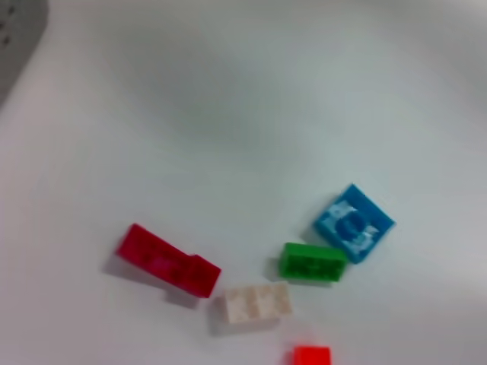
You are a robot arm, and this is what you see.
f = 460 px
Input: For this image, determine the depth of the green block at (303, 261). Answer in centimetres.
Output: About 23.5 centimetres
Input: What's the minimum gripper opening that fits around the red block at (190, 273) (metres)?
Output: About 0.016 metres
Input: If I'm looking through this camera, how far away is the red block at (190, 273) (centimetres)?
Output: About 22.3 centimetres
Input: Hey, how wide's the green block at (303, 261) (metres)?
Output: About 0.018 metres
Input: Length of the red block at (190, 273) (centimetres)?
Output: About 4.8 centimetres
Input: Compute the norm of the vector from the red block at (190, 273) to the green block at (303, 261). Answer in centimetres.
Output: About 5.7 centimetres
